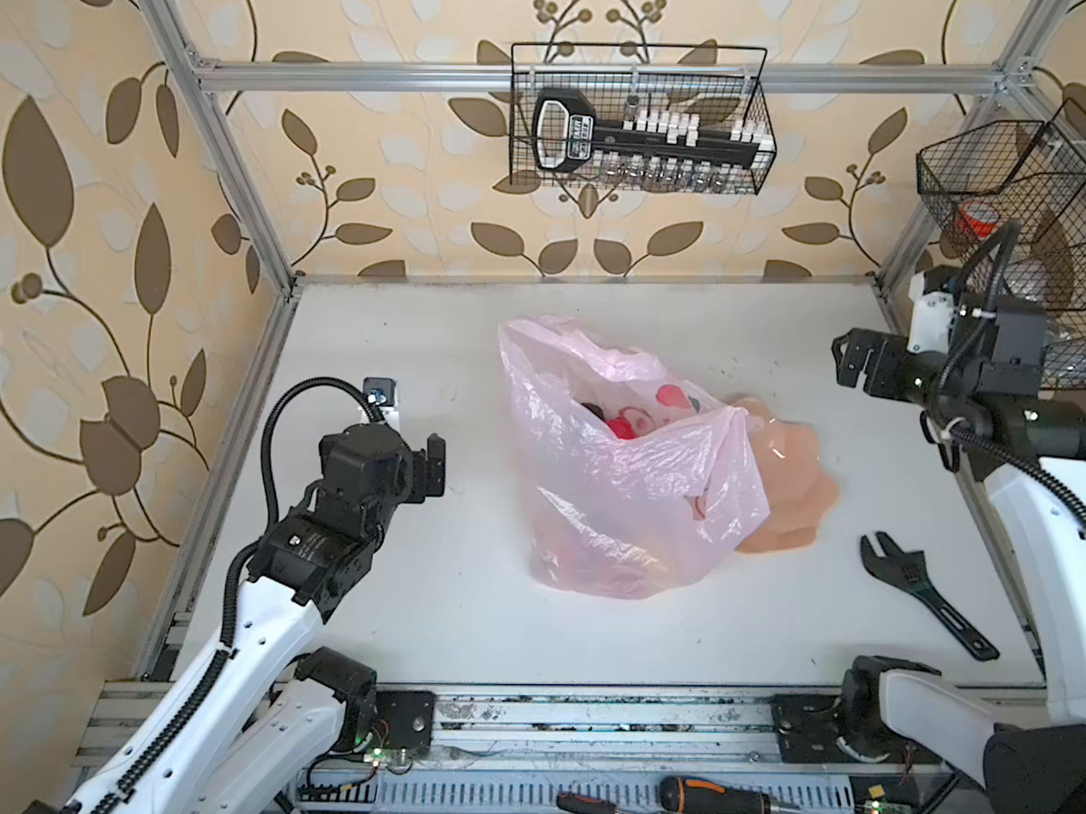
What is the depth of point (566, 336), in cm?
71.7
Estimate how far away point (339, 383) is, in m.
0.668
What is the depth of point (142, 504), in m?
0.859
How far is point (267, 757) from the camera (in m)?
0.555
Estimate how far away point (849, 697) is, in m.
0.684
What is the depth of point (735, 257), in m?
1.222
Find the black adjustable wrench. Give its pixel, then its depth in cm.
(891, 566), 87.2 cm
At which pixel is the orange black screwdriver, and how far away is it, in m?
(680, 792), 0.686 m
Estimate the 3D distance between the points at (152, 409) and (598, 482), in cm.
63.4
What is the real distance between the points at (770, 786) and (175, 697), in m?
0.635
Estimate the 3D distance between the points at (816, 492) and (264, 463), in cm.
73.5
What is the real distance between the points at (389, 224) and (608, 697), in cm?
84.2
